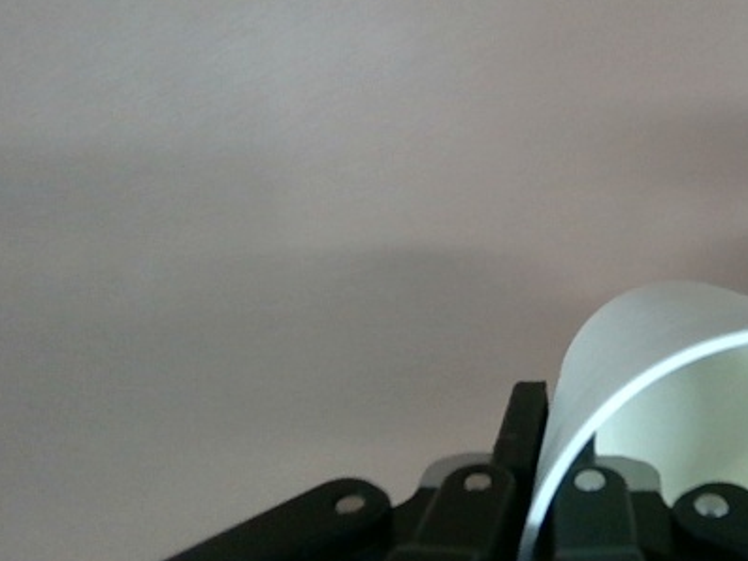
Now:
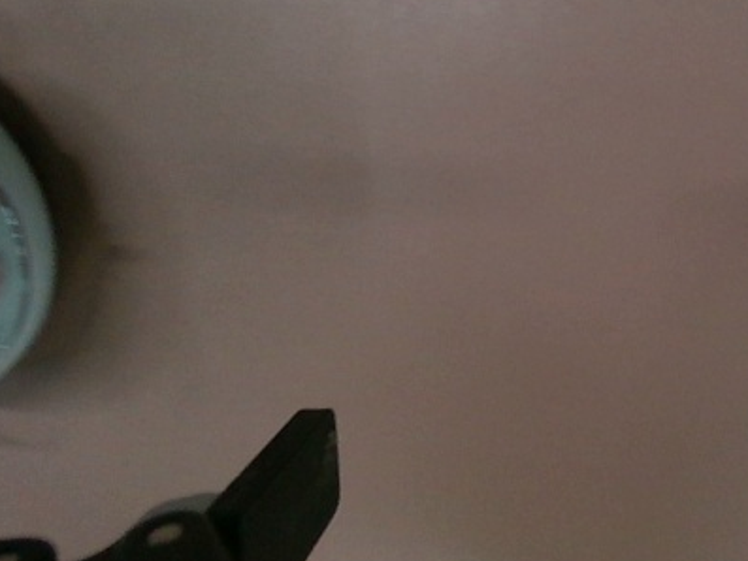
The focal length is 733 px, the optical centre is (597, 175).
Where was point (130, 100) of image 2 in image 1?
out of view
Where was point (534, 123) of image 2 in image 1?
[532, 68]
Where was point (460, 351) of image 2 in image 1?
[434, 445]
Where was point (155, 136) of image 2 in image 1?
out of view
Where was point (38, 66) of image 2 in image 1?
out of view
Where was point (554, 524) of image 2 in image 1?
out of view
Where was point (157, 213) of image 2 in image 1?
out of view
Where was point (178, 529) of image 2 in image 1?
on the gripper
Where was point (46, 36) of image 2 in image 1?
out of view
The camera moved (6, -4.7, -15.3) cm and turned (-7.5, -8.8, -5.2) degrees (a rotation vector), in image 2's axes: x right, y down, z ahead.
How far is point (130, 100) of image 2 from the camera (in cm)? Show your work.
Same point in image 1: out of view, so can't triangulate
Depth: about 46.1 cm
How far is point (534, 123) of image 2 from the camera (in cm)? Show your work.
Same point in image 1: (532, 68)
Lens distortion: small
With the camera's turn undone = (532, 68) rotated by (7.5, 8.8, 5.2) degrees = (659, -33)
Parallax in y = -33 - 123 = -156 px
Pixels from centre = -33 - 175 = -208 px
Depth = (focal length * move down - pixels from centre * move ahead) / parallax = (733 * (-4.7) - (-208) * (-15.3)) / (-156) = (-3445.1 - 3182.4) / (-156) = -6627.5 / (-156) = 42.5 cm
